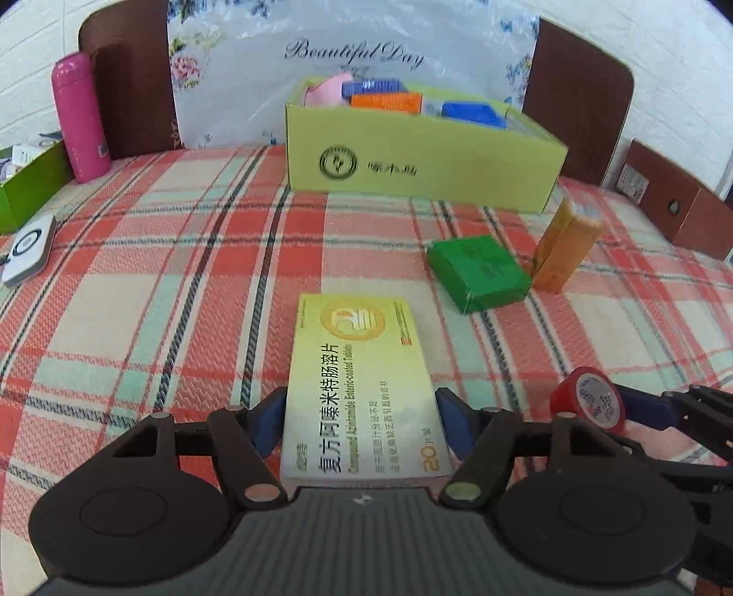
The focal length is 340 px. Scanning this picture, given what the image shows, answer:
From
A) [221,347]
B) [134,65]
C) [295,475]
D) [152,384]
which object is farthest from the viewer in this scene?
[134,65]

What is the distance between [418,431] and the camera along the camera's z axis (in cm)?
12.7

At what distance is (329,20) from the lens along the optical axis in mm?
293

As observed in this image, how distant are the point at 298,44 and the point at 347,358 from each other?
384 millimetres

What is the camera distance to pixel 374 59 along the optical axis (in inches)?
13.21

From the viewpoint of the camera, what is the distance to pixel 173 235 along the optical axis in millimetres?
253

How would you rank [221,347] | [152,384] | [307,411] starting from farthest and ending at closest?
[221,347] → [152,384] → [307,411]

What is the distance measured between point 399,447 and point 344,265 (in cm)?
15.4

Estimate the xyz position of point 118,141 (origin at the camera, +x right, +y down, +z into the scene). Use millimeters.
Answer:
(-364, -253, 365)

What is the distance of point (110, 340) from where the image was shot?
0.586 feet

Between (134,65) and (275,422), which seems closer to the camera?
(275,422)

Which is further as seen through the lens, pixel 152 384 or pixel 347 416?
pixel 152 384

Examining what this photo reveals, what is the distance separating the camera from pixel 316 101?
1.126ft

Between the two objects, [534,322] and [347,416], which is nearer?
[347,416]

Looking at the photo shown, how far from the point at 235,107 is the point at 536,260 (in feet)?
1.30

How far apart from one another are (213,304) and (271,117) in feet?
1.00

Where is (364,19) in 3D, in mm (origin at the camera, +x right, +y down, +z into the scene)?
(4, -346, 295)

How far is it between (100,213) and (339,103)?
11.45 inches

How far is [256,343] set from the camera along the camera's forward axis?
0.20m

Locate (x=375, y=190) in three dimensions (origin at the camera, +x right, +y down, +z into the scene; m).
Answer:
(0.013, -0.115, 0.312)

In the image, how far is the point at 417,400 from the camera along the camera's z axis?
139 millimetres

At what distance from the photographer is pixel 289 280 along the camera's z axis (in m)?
0.23

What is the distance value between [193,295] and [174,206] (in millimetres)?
130
